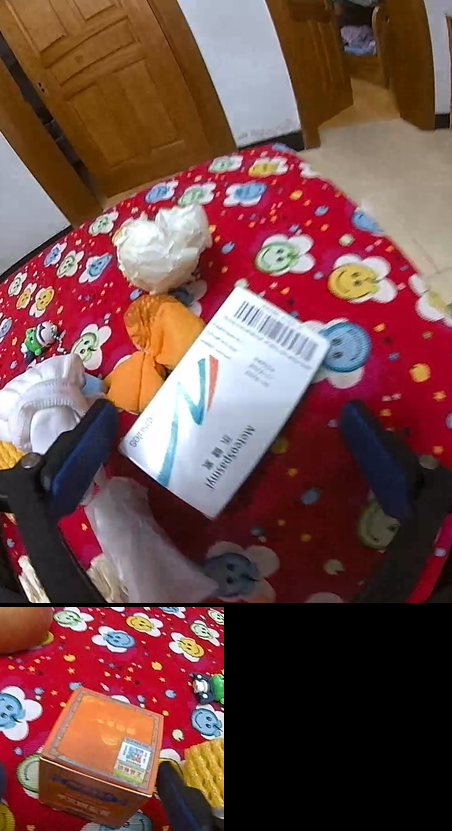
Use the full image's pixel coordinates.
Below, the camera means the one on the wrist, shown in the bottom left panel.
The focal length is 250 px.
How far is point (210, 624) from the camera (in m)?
0.261
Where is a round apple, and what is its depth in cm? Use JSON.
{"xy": [5, 617], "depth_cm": 16.8}
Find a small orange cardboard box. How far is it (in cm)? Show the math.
Location: (102, 754)
Opposite edges: (46, 739), (156, 777)
Size in pixels = √((156 - 46)² + (777 - 739)²) = 116 px
Actual size ≈ 4.4 cm
Distance from the camera = focal length · actual size / size in pixels = 250 · 4.4 / 116 = 9.5 cm
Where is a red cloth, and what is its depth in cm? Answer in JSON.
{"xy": [86, 656], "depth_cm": 20.0}
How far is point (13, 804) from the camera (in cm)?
12.2
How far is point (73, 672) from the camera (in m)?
0.188
